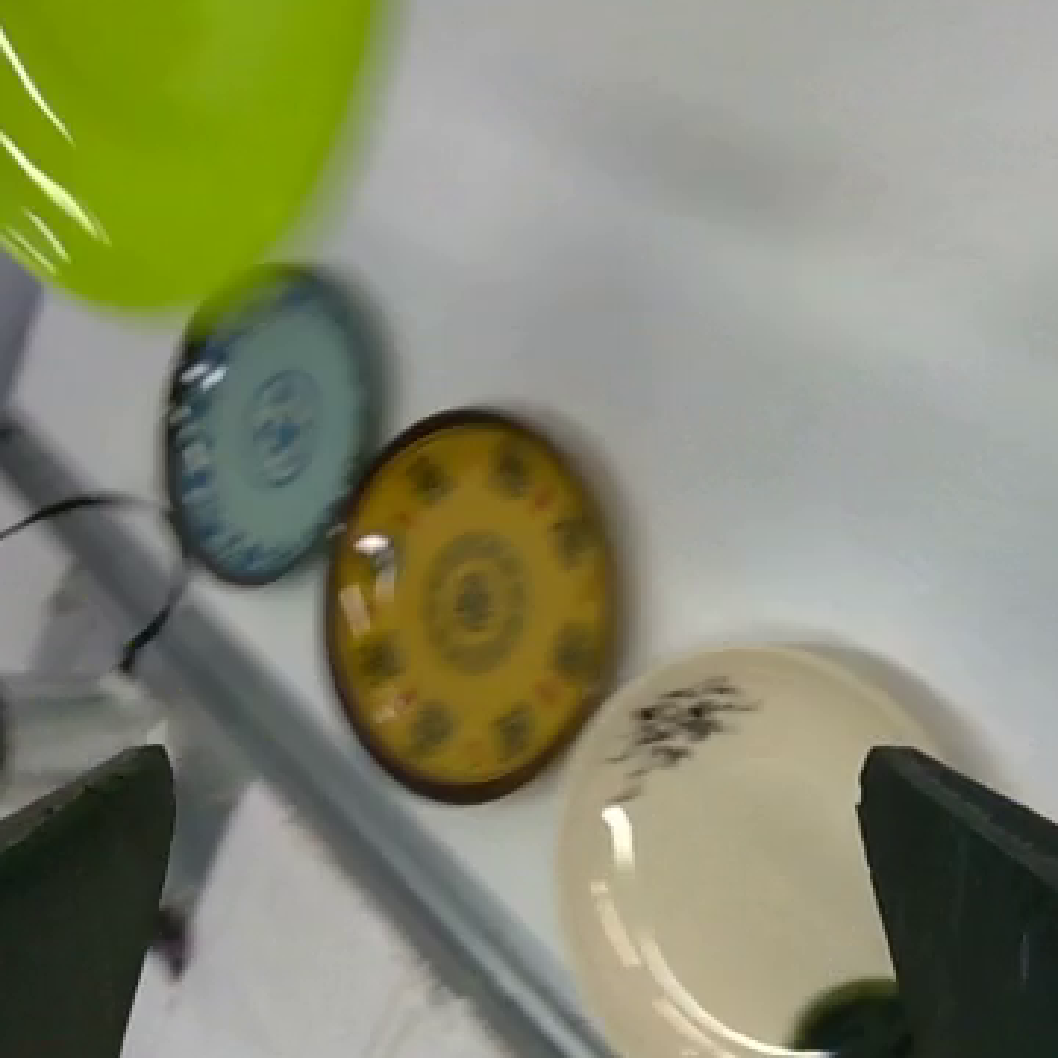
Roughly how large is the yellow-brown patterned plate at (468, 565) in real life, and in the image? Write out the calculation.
Physical size ≈ 14.7 cm
Opposite edges: (471, 409), (471, 800)
Size in pixels = 800 − 409 = 391 px
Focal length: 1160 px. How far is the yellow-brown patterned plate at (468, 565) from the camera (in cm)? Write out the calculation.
Depth = focal length × physical size ÷ size in pixels = 1160 × 14.7 ÷ 391 = 43.6 cm
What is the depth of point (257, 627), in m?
0.538
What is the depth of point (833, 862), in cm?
35.0
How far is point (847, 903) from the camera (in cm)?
34.7
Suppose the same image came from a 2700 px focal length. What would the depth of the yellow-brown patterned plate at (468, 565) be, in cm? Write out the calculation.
Depth = focal length × physical size ÷ size in pixels = 2700 × 14.7 ÷ 391 = 101.5 cm
